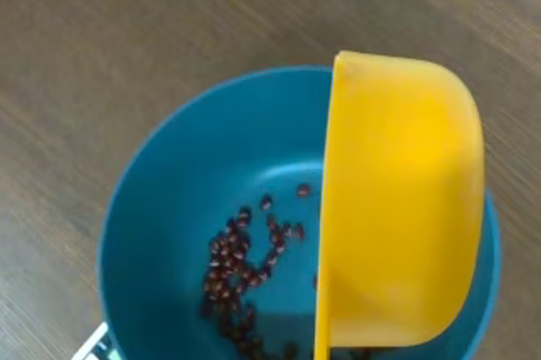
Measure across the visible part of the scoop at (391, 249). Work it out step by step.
Actual span ~ 3.2 cm
Edges: (318, 245), (474, 255)
Span in the image = sqrt((474 - 318)**2 + (255 - 245)**2) = 156 px
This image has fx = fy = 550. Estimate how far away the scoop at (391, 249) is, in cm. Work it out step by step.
Distance = focal length * actual span / span in the image = 550 * 3.2 / 156 = 11.3 cm
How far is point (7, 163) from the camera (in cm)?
36.2
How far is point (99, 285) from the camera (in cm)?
22.7
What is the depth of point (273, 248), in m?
0.293
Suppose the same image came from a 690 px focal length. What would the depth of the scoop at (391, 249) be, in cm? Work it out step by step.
Distance = focal length * actual span / span in the image = 690 * 3.2 / 156 = 14.2 cm
